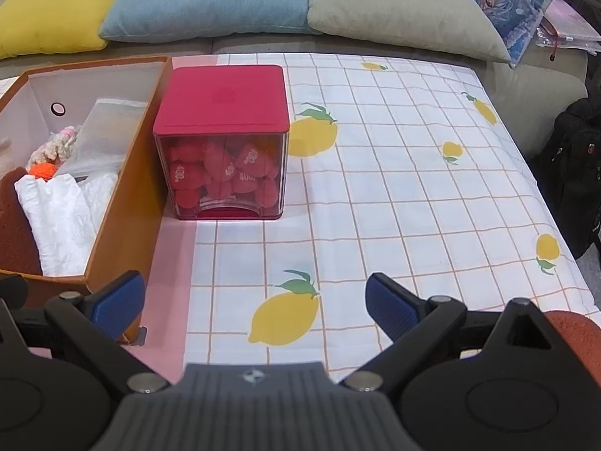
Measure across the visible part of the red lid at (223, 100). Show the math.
Actual size ≈ 11.7 cm
Edge pixels: (162, 101), (286, 99)
Apparent size = √((286 − 162)² + (101 − 99)²) = 124 px
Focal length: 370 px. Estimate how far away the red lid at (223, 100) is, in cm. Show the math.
Depth = focal length × actual size ÷ apparent size = 370 × 11.7 ÷ 124 = 34.9 cm
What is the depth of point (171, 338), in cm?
30.1
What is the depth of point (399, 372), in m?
0.058
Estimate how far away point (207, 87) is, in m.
0.352
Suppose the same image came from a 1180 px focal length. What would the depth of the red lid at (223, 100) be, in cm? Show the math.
Depth = focal length × actual size ÷ apparent size = 1180 × 11.7 ÷ 124 = 111.3 cm
